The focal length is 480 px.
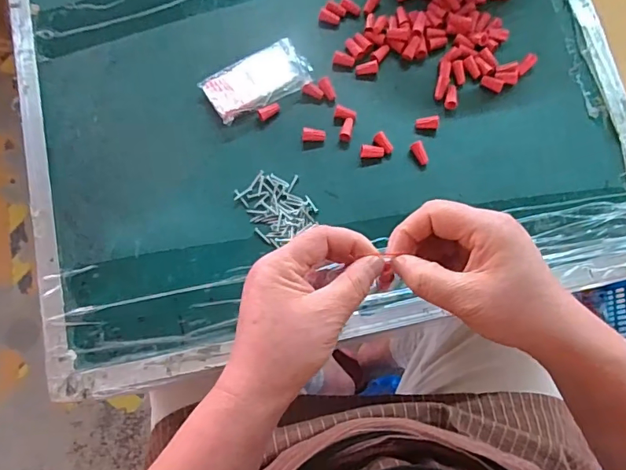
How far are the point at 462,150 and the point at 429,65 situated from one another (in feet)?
0.328

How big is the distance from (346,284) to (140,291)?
0.779 feet

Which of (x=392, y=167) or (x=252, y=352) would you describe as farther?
(x=392, y=167)

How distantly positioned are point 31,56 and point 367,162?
367 millimetres

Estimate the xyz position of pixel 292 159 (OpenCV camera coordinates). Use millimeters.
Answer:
(-19, -74, 483)

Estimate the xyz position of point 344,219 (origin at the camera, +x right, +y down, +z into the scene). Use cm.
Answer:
(3.0, -1.4, 46.7)

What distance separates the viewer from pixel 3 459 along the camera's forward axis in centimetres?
109.3

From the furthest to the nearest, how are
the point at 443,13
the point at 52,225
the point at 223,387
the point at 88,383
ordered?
the point at 443,13 > the point at 52,225 > the point at 88,383 > the point at 223,387

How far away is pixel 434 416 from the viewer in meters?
0.444

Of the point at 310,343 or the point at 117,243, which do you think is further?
the point at 117,243

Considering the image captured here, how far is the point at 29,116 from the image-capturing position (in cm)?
50.0

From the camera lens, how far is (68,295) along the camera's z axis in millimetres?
451

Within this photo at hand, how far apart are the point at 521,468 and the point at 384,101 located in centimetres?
36.2

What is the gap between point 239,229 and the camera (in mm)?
463

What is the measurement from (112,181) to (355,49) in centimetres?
27.9

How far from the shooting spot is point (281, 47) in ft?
1.655

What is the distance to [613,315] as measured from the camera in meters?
1.161

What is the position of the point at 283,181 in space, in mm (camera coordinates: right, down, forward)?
(-28, -51, 475)

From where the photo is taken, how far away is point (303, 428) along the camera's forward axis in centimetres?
42.7

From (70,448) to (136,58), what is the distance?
96.8 centimetres

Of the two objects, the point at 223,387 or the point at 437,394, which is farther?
the point at 437,394

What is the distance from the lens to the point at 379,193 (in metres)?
0.474

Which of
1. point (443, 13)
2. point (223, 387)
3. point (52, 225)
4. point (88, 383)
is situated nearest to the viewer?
point (223, 387)
